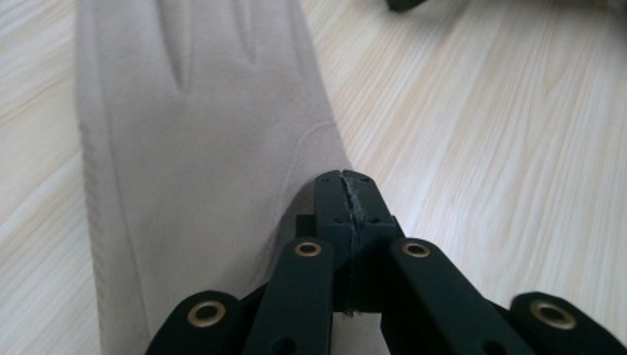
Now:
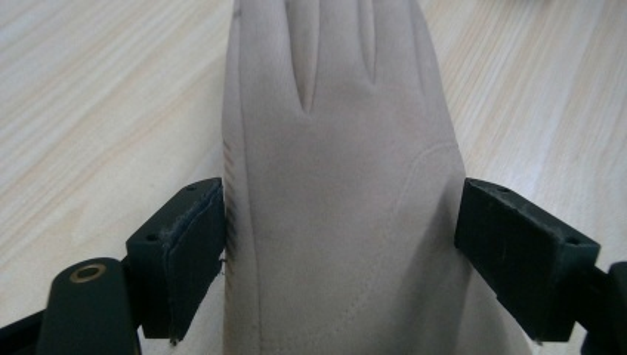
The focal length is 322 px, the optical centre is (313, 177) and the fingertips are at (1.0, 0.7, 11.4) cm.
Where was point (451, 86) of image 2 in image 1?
[344, 116]
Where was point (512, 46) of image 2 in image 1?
[406, 81]
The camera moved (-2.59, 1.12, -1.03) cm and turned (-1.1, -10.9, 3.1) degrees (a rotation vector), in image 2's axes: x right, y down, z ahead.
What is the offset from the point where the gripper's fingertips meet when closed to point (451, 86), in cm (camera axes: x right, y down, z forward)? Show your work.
Same point in image 1: (344, 116)
Lens distortion: small
Corrected for the turn = (344, 116) rotated by (1.1, 10.9, -3.1) degrees = (404, 104)
Parallax in x = 404 - 451 = -47 px
Pixels from centre = 404 - 313 = 91 px
Depth = (focal length * move right - pixels from centre * move ahead) / parallax = (322 * (-2.59) - 91 * (-1.03)) / (-47) = (-833.98 - (-93.73)) / (-47) = -740.25 / (-47) = 15.8 cm
Right of the camera = (x - centre x) * depth / focal length = (451 - 313) * 15.8 / 322 = 6.8 cm
Down from the camera = (y - centre y) * depth / focal length = (86 - 177) * 15.8 / 322 = -4.5 cm
Offset = (right, down, depth) - fingertips = (6.8, -4.5, 15.8) - (1.0, 0.7, 11.4) = (5.8, -5.2, 4.4) cm
Between the fingers? no
